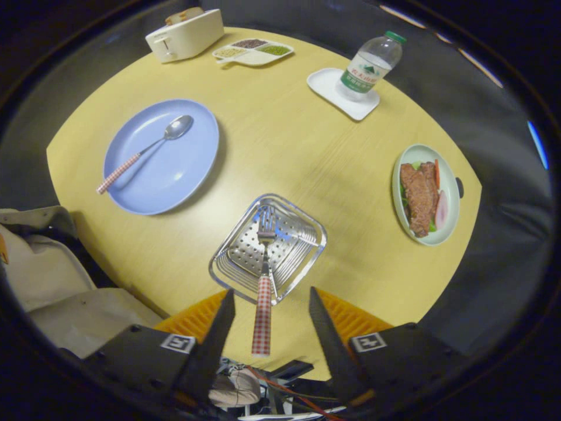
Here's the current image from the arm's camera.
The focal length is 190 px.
The depth of the white tray at (x=342, y=93) is 11 in.
Judging by eye, the blue plate at (x=162, y=156) is 10 in from the camera.
Taking depth into account, the spot at pixel (x=253, y=279) and the blue plate at (x=162, y=156) are 10 in apart.
Between the spot at pixel (x=233, y=169) and the spot at pixel (x=193, y=335), the one more in the foreground is the spot at pixel (x=193, y=335).
Measured from the camera, the spot at pixel (x=253, y=279) is 10 in away.
The camera sees the spot at pixel (x=398, y=211) at a depth of 11 in.
The image puts the spot at pixel (x=155, y=299) at a depth of 10 in.
Between the white tray at (x=342, y=93) and the spot at pixel (x=233, y=169), the distance is 10 in.
